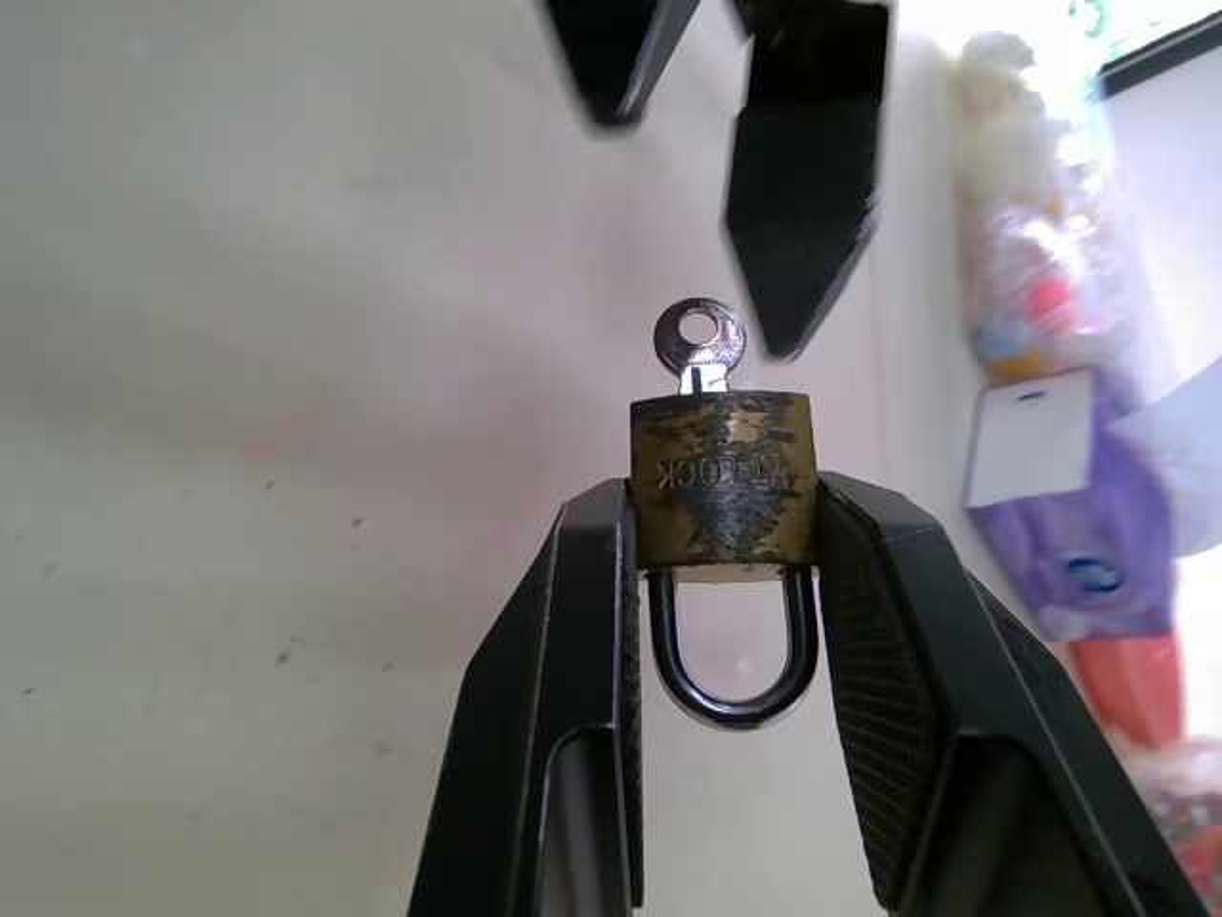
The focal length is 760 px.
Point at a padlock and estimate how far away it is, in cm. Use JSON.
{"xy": [722, 459], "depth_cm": 9.1}
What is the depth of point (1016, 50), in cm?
46.6
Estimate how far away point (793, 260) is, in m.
0.130
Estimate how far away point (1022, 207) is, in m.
0.401
